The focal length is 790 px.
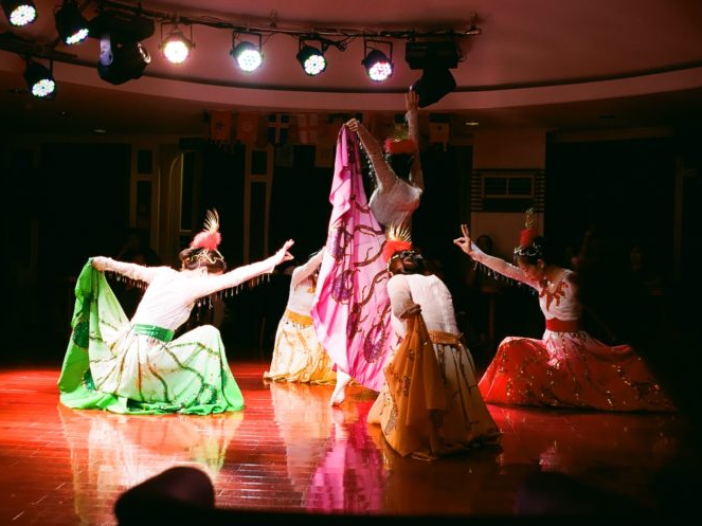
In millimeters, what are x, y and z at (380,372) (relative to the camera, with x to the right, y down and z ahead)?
(206, 757, 5518)

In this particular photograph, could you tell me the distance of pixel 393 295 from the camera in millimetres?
4338

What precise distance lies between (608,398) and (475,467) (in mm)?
2043

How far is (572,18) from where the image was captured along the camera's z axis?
6.90 meters

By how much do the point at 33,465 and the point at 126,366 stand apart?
1448mm

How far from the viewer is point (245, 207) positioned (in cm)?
1063

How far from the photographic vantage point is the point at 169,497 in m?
1.12

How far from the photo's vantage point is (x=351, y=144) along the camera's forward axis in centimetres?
568

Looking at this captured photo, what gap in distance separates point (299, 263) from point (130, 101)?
2.93 metres

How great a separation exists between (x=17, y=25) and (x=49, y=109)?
3.56 meters

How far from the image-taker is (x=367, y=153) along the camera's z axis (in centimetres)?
540

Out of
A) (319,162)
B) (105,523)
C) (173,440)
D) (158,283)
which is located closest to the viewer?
(105,523)

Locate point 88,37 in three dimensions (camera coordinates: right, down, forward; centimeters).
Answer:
(-228, -196, 685)

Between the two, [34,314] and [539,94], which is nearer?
[539,94]

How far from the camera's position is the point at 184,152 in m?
10.9

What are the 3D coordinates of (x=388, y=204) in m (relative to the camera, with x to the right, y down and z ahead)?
(0.26, -0.41, 5.58)

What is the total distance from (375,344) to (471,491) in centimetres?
205

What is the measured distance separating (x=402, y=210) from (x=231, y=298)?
449 centimetres

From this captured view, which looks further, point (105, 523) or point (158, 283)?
point (158, 283)

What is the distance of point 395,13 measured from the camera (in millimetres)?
7049

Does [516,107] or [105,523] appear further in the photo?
[516,107]

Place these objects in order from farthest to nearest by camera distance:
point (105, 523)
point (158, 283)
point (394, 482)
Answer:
point (158, 283) → point (394, 482) → point (105, 523)

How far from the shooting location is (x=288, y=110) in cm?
885
